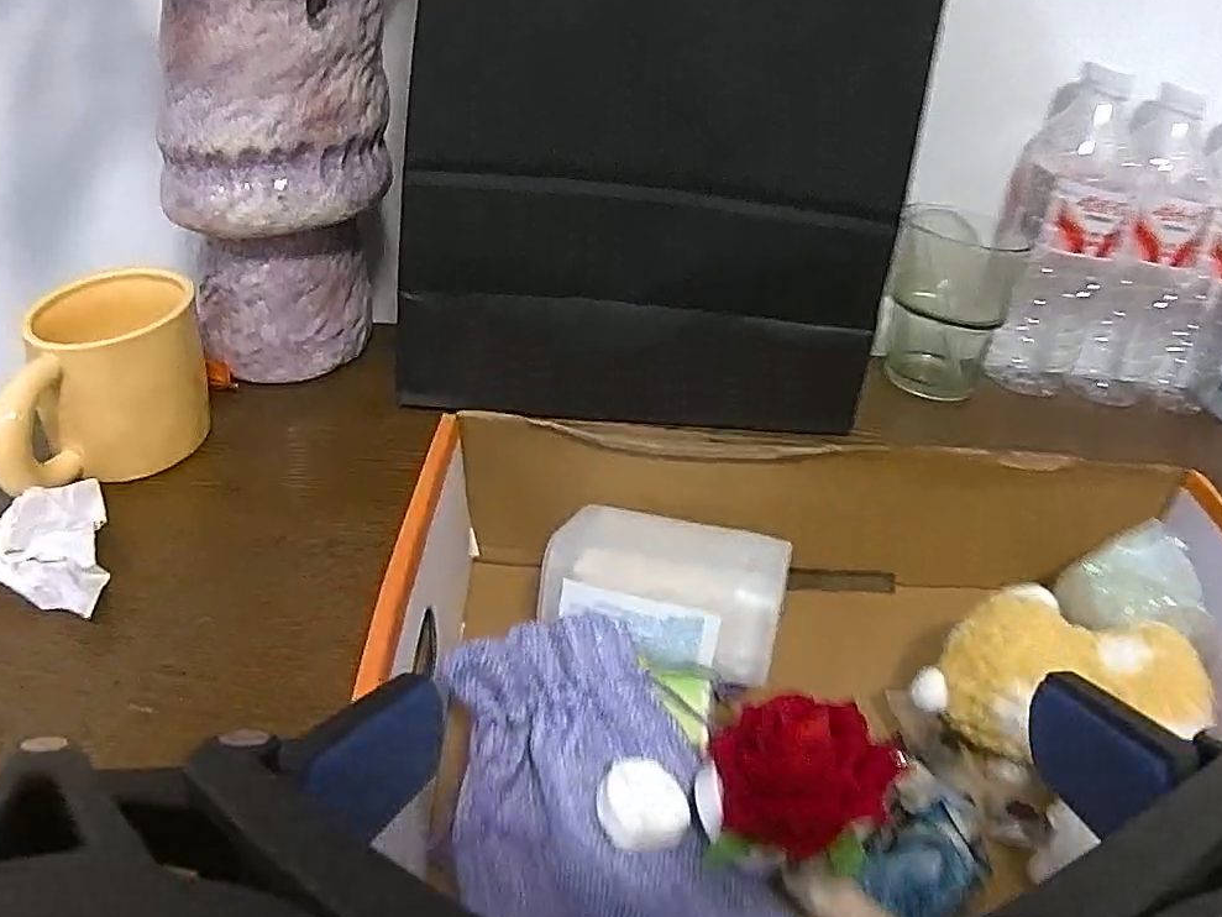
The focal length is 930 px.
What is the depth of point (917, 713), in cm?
32.3
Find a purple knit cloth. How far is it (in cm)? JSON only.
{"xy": [560, 700], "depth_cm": 27.4}
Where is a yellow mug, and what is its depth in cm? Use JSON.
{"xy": [114, 377], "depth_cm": 35.5}
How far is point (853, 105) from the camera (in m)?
0.43
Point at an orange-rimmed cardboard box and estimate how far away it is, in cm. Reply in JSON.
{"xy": [903, 539], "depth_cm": 39.7}
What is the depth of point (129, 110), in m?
0.48
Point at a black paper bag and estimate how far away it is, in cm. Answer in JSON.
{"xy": [677, 36], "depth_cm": 40.9}
